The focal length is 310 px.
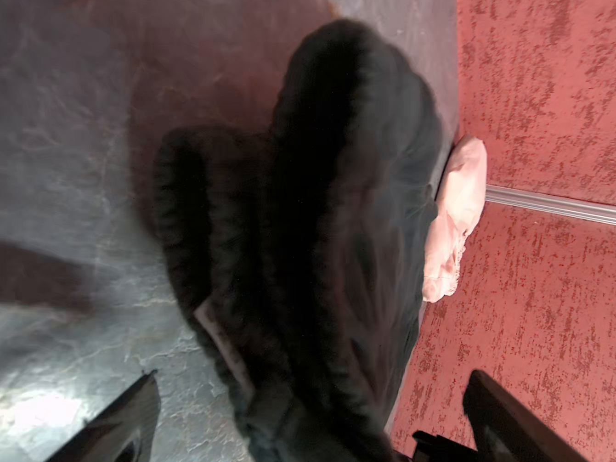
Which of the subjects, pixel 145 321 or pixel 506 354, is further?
pixel 506 354

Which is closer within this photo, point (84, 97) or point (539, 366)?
point (84, 97)

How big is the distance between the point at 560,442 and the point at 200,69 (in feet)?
0.474

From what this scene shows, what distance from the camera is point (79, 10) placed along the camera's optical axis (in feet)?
0.264

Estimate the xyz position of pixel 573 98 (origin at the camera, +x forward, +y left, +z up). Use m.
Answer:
(0.494, -0.439, 0.206)

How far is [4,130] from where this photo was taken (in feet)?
0.247

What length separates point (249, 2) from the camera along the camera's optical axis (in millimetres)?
124

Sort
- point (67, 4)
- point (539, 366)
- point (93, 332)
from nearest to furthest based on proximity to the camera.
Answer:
point (67, 4) < point (93, 332) < point (539, 366)

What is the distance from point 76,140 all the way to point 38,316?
4.9 cm

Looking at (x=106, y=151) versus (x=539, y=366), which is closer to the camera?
(x=106, y=151)

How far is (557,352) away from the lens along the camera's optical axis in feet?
2.372

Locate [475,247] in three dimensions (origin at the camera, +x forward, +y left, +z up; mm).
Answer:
(857, -464, -41)

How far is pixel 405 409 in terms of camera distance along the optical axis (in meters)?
0.819

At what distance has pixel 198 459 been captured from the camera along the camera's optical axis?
170 millimetres

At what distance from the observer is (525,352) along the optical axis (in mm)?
747

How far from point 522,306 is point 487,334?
10.7 centimetres

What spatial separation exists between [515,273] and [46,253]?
94.2cm

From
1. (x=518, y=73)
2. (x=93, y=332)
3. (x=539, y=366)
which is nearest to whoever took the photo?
(x=93, y=332)

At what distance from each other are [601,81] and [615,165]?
9.50 inches

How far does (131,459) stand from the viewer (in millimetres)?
86

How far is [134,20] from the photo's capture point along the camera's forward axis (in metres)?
0.092

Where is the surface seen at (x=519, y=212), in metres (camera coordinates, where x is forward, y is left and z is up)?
(0.835, -0.577, 0.049)
